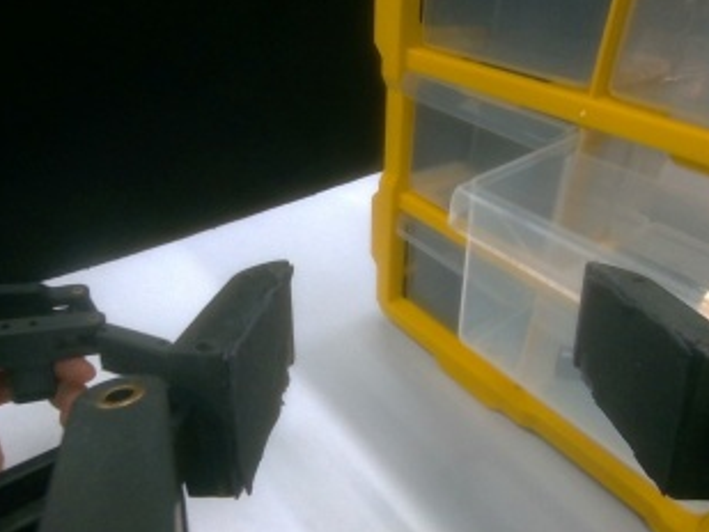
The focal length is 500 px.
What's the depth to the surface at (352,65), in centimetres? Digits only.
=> 56.8
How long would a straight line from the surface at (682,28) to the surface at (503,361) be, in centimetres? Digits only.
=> 15.2
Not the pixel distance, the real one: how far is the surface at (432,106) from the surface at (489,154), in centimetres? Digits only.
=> 4.3
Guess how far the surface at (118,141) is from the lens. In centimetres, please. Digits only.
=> 46.6
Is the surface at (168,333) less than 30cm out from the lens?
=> no
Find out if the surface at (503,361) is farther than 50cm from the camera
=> no
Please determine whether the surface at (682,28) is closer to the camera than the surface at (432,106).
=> yes
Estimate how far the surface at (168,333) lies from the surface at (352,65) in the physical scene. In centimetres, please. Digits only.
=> 35.6
